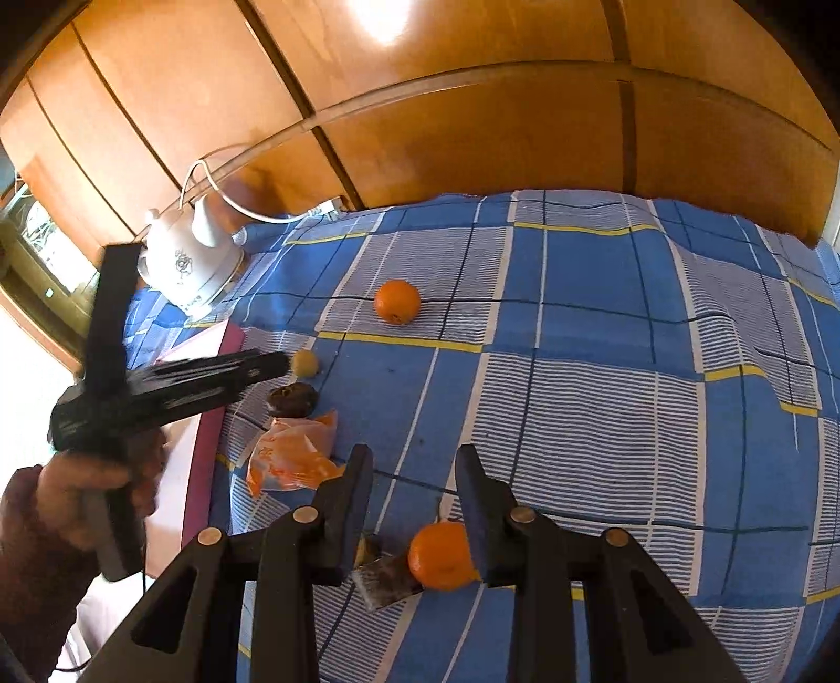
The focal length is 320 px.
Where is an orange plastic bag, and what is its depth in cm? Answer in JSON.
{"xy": [290, 456], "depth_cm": 19.1}
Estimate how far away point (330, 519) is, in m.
0.076
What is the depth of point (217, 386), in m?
0.147
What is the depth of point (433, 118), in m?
0.299
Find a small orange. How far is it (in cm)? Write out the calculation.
Location: (398, 297)
Endpoints: (381, 285), (413, 318)
Apparent size = sqrt((413 - 381)**2 + (318 - 285)**2) = 46 px
Physical size ~ 3.9 cm
Depth = focal length * physical size / apparent size = 320 * 3.9 / 46 = 27.1 cm
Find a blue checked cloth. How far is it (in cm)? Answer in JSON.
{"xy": [634, 361], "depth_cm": 19.4}
